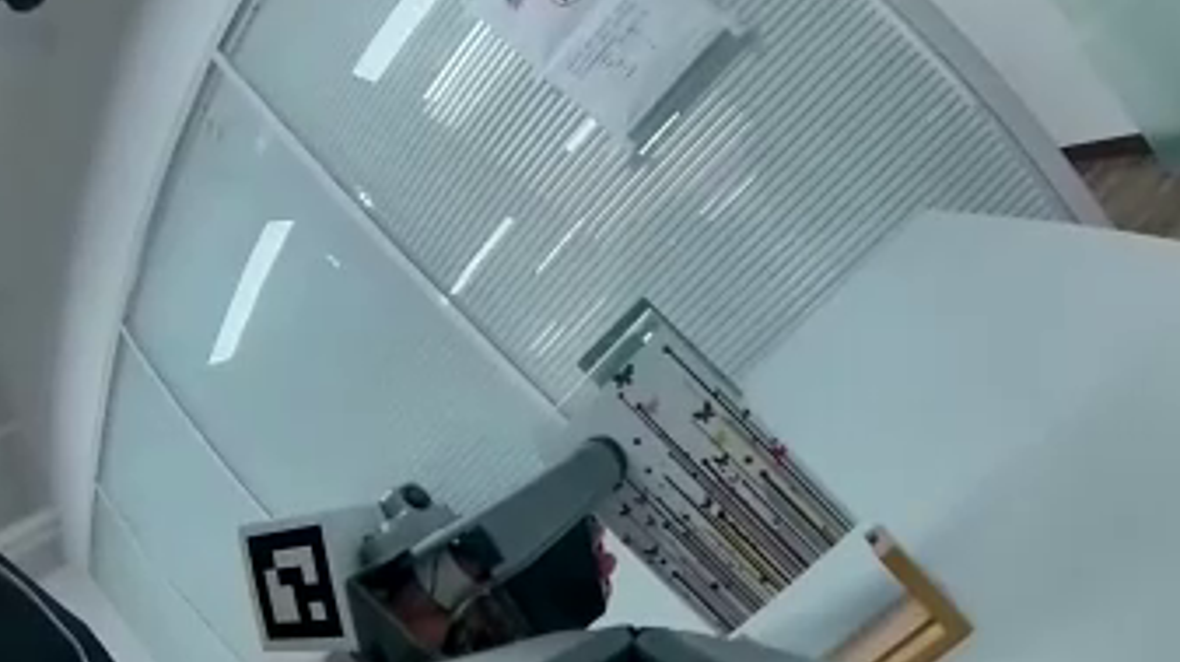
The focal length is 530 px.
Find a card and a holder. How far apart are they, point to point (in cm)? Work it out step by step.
Card: at (716, 464), depth ≈ 24.7 cm
Holder: at (915, 611), depth ≈ 23.3 cm
Offset across the image ≈ 12.4 cm
Depth offset = 24.7 - 23.3 = 1.4 cm
Straight-line distance = sqrt(offset across the image^2 + depth offset^2) = sqrt(12.4^2 + 1.4^2) = 12.5 cm
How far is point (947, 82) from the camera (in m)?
0.860
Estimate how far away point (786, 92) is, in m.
0.926
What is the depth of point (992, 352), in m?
0.388
